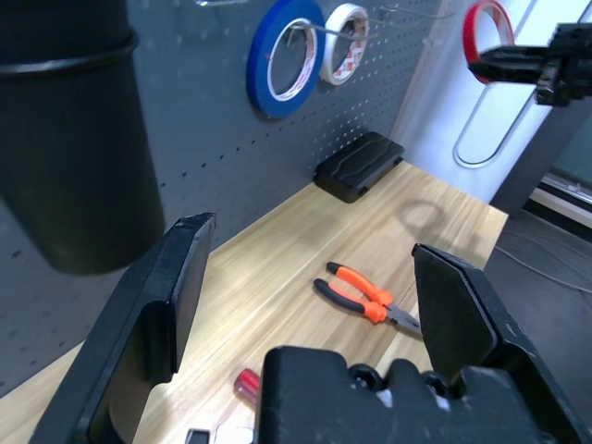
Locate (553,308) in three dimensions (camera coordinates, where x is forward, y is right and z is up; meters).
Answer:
(1.292, 0.945, -0.301)

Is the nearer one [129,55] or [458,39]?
[129,55]

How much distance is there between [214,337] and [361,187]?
32.9 centimetres

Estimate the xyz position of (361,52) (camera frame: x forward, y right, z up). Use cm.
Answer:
(46.3, 8.8, 22.3)

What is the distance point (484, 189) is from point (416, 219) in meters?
0.549

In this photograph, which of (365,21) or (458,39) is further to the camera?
(458,39)

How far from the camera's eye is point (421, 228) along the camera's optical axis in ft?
1.871

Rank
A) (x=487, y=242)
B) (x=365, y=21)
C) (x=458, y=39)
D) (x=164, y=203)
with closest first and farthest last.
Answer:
(x=164, y=203), (x=365, y=21), (x=487, y=242), (x=458, y=39)

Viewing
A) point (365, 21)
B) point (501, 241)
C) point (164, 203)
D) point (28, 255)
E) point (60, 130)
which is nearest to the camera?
point (60, 130)

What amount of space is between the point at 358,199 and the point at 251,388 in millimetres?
363

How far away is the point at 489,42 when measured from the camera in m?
0.775

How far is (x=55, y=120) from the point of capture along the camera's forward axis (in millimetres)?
130

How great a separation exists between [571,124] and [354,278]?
140.4cm

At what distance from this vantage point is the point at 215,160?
1.208 feet

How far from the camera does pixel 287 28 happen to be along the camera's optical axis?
34.0 centimetres

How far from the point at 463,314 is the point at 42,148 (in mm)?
154

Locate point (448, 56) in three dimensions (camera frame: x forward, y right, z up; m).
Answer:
(0.837, 0.364, 0.395)

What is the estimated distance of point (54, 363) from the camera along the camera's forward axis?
0.329m

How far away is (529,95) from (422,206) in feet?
1.507

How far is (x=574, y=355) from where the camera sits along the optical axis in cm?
115.6

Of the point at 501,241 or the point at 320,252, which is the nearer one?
the point at 320,252

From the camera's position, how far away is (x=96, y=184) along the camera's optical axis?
0.153m

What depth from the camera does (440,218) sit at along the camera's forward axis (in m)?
0.595
